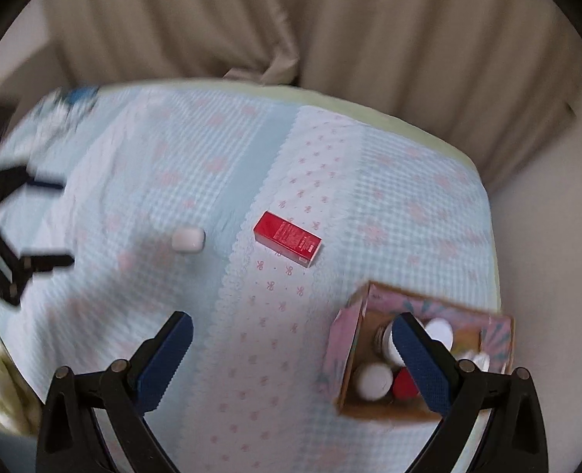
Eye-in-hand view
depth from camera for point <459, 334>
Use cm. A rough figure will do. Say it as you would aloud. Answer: Thirty-five centimetres
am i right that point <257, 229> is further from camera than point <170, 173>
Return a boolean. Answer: False
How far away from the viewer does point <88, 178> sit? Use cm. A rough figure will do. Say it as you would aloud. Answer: Forty-two centimetres
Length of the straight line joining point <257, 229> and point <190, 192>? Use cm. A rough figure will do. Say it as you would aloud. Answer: Seventeen centimetres
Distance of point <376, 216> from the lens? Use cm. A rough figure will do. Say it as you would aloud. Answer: Forty-four centimetres
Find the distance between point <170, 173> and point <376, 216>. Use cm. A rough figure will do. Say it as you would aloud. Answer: Forty-three centimetres
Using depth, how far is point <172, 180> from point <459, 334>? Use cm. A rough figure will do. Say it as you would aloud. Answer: Sixty-five centimetres
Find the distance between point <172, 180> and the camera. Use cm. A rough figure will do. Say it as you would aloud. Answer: Forty-four centimetres
